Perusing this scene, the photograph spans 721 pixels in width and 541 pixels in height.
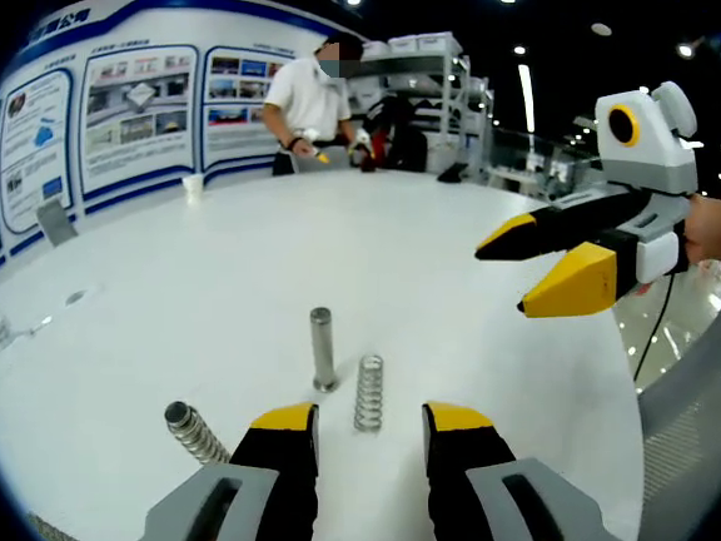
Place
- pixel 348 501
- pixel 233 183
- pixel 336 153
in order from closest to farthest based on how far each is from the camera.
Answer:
pixel 348 501 → pixel 336 153 → pixel 233 183

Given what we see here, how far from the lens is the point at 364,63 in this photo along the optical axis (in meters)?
1.925

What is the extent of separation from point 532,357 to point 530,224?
0.380 ft

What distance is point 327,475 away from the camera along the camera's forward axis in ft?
0.343

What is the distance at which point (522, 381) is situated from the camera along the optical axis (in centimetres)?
15.9

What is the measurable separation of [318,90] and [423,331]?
4.788 ft

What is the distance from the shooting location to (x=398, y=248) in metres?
0.380

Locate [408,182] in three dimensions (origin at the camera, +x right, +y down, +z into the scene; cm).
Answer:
(21.1, -39.0, 111.4)

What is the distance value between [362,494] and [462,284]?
246 millimetres

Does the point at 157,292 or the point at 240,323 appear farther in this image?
the point at 157,292

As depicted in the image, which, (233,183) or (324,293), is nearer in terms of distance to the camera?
(324,293)

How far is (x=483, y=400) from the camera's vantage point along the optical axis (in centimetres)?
14.8

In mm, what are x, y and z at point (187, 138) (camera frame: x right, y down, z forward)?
(-1343, -1033, 1548)

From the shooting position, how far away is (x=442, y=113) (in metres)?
1.701

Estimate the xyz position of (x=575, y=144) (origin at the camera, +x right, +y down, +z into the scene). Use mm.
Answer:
(3706, -2245, 3094)

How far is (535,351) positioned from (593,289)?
0.455 ft

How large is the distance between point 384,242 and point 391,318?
0.192 metres

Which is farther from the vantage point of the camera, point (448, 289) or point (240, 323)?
point (448, 289)

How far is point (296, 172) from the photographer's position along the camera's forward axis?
128.4 centimetres

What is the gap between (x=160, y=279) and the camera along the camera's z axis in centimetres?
27.0

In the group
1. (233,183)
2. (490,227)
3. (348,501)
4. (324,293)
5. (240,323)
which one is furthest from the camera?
(233,183)

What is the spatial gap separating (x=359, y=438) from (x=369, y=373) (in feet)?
0.143

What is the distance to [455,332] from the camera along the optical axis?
8.40 inches
